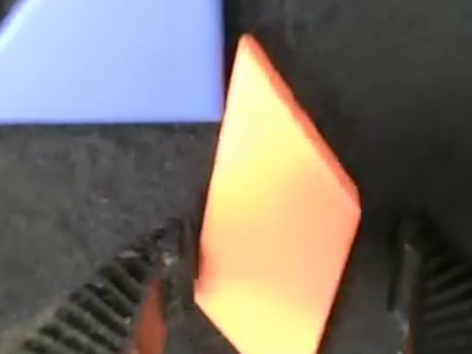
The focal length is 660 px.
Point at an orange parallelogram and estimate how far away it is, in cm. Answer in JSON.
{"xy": [282, 199], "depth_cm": 11.5}
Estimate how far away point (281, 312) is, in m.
0.13
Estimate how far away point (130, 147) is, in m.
0.12
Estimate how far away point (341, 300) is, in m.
0.13
